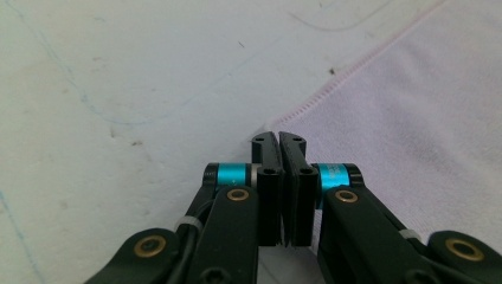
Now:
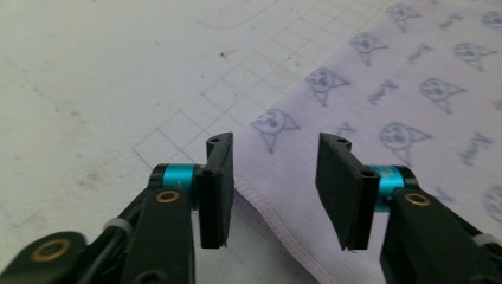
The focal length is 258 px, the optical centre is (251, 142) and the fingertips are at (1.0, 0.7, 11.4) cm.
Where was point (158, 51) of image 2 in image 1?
[243, 57]
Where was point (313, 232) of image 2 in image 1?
out of view
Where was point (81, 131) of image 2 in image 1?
[146, 173]
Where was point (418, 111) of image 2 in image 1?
out of view
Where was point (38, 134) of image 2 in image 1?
[90, 170]
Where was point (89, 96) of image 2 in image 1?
[154, 117]
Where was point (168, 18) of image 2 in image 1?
[253, 8]
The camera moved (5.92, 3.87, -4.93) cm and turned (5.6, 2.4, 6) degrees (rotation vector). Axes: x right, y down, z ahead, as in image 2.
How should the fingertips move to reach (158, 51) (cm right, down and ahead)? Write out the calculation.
In image 1: (243, 57)
Lens distortion: small
With the camera's turn undone = (243, 57) rotated by (-5.6, -2.4, -6) degrees = (225, 86)
Shift in x = 225 - 158 = 67 px
Pixels from centre = 225 - 251 = -26 px
Depth = (focal length * move right - pixels from centre * move ahead) / shift = (258 * 5.92 - (-26) * (-4.93)) / 67 = (1527.36 - 128.18) / 67 = 1399.18 / 67 = 20.9 cm
Right of the camera = (x - centre x) * depth / focal length = (158 - 251) * 20.9 / 258 = -7.5 cm
Down from the camera = (y - centre y) * depth / focal length = (51 - 142) * 20.9 / 258 = -7.4 cm
Offset = (right, down, depth) - fingertips = (-7.5, -7.4, 20.9) - (1.0, 0.7, 11.4) = (-8.5, -8.1, 9.5) cm
Would closing now pinch that exact spot? no
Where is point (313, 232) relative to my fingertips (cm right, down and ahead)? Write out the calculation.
In image 1: out of view, so can't triangulate
Depth by eye ≈ 11.8 cm
Right of the camera = (x - centre x) * depth / focal length = (313 - 251) * 11.8 / 258 = 2.8 cm
Down from the camera = (y - centre y) * depth / focal length = (232 - 142) * 11.8 / 258 = 4.1 cm
Offset = (right, down, depth) - fingertips = (2.8, 4.1, 11.8) - (1.0, 0.7, 11.4) = (1.8, 3.4, 0.4) cm
Would closing now pinch that exact spot? no
